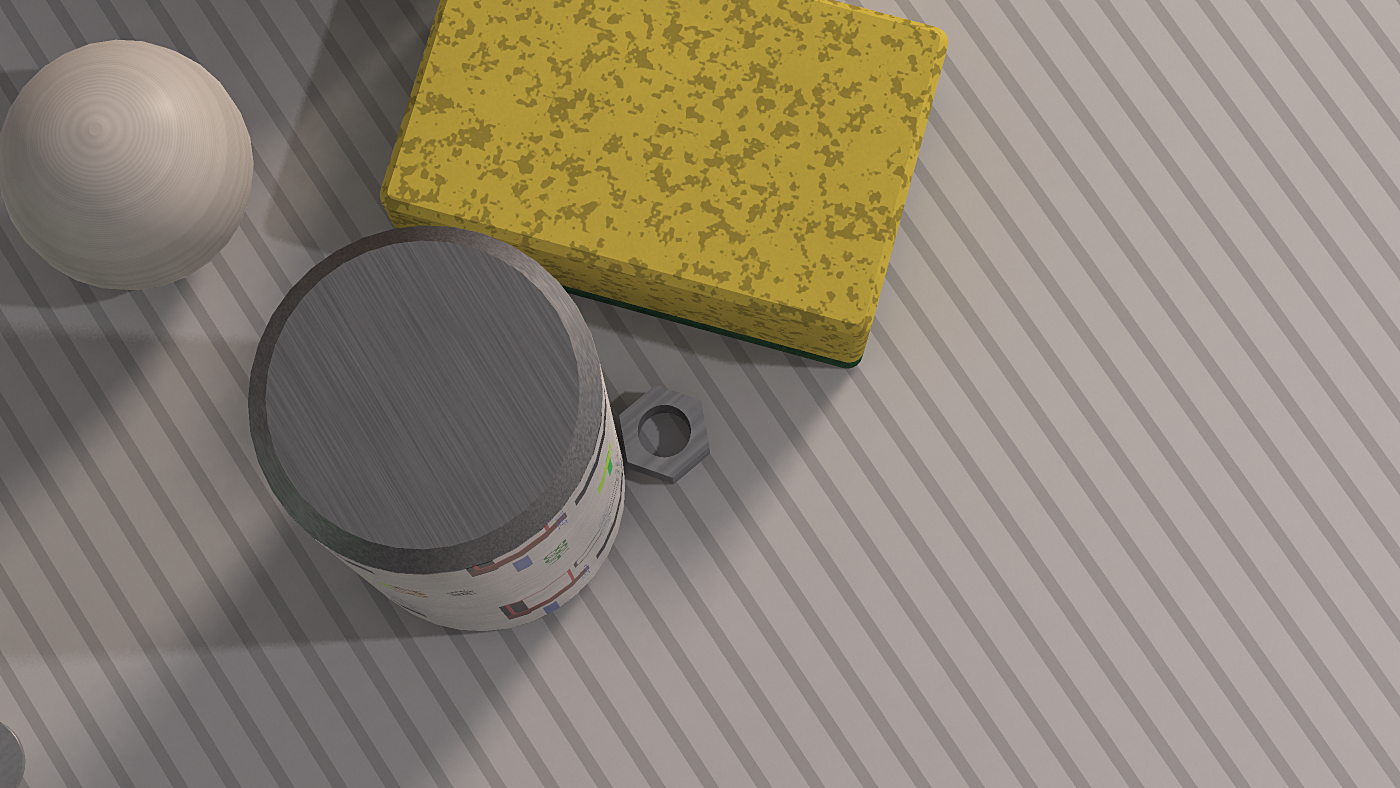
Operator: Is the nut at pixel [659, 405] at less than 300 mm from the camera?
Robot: No.
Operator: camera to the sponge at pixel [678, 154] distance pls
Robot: About 541 mm.
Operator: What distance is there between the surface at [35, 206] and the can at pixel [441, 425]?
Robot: About 138 mm.
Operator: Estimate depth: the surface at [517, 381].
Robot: About 448 mm.
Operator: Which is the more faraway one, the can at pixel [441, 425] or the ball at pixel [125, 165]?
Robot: The ball.
